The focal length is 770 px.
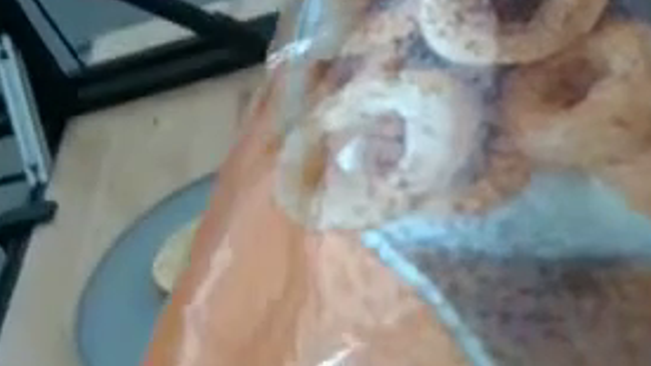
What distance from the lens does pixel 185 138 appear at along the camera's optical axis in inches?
31.68

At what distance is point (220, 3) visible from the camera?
1.033 meters

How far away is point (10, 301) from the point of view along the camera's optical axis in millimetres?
687

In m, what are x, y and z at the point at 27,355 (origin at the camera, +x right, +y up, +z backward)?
(-0.227, -0.134, -0.628)

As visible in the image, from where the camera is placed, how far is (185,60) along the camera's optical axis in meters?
0.895

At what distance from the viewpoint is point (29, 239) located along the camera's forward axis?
750 mm

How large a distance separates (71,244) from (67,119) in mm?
225

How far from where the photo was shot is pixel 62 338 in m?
0.629

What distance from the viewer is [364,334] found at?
63mm

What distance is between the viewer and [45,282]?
692 millimetres

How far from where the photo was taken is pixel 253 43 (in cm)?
85.9

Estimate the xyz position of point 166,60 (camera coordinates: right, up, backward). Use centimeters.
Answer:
(-17.1, 13.4, -90.6)

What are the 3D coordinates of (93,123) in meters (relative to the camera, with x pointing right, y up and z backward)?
(-0.243, 0.061, -0.880)
